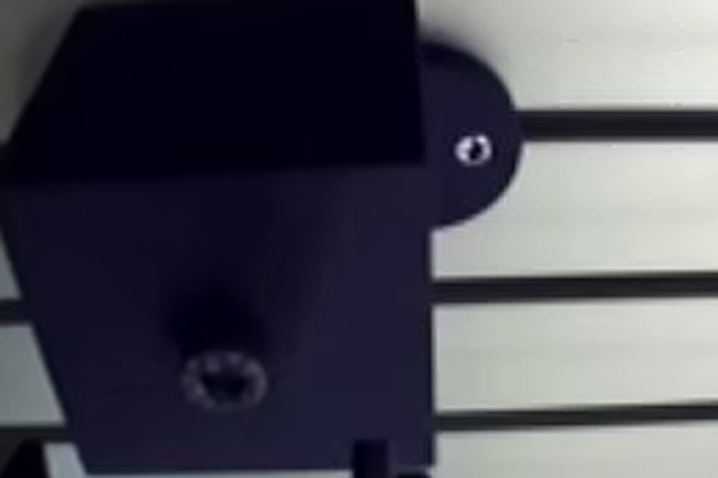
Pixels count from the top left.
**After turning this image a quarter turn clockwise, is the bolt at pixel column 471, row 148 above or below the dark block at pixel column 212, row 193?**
below

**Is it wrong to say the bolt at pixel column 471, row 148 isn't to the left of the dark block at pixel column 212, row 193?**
no

